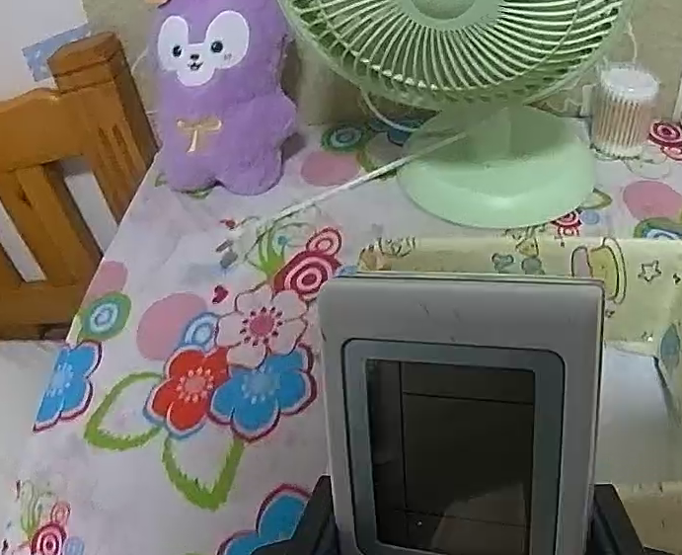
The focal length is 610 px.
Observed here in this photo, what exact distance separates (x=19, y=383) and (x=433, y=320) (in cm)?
55.3

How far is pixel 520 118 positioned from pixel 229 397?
1.178 feet

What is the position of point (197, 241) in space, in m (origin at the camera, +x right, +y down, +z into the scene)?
(-0.126, -0.032, 0.521)

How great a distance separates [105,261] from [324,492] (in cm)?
47.2

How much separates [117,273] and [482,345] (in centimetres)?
48.1

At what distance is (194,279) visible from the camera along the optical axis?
1.595ft

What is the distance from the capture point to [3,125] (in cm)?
60.4

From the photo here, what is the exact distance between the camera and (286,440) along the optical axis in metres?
0.369

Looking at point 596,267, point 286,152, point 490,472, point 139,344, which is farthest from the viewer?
point 286,152

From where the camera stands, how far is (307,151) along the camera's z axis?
1.927 feet

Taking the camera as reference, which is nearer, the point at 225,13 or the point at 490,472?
the point at 490,472

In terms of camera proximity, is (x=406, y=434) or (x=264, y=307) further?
(x=264, y=307)

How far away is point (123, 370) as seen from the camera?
0.433 meters

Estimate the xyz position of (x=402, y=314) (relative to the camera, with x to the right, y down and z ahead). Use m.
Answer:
(0.009, 0.006, 0.090)

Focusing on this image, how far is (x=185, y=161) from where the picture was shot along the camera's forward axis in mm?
539

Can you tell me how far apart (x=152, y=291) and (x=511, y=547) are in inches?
17.35

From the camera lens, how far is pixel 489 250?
1.060ft

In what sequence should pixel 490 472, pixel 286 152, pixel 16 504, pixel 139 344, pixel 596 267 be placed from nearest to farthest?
pixel 490 472 → pixel 596 267 → pixel 16 504 → pixel 139 344 → pixel 286 152

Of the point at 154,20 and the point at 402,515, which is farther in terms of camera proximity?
the point at 154,20

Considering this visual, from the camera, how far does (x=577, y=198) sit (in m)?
0.474

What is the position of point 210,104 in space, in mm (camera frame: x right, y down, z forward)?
(-115, -148, 500)

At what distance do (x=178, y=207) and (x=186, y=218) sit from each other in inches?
0.88

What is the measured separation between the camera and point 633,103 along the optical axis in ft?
1.548
